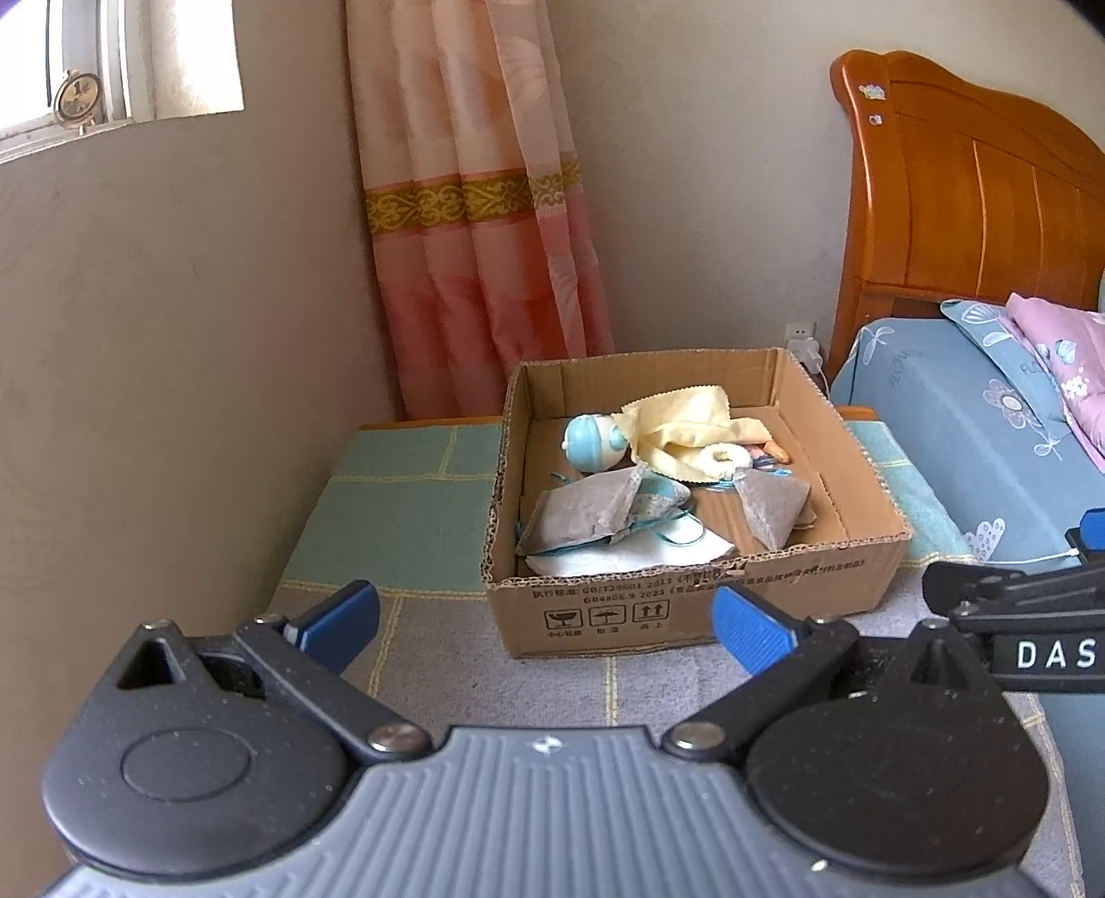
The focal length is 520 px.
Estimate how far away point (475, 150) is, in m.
0.578
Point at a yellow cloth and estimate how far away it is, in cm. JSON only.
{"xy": [684, 425], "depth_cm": 40.9}
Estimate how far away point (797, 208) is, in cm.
96.2
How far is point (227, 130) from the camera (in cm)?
30.3
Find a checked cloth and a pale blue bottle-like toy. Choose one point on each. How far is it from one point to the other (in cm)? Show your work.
Checked cloth: at (387, 526), depth ≈ 40.6 cm
Pale blue bottle-like toy: at (588, 443), depth ≈ 38.6 cm
Difference across the image ≈ 17.4 cm
Depth difference = 40.6 − 38.6 = 2.0 cm
Straight-line distance = √(difference across the image² + depth difference²) = √(17.4² + 2.0²) = 17.5 cm
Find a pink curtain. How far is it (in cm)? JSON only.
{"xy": [477, 228], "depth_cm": 63.8}
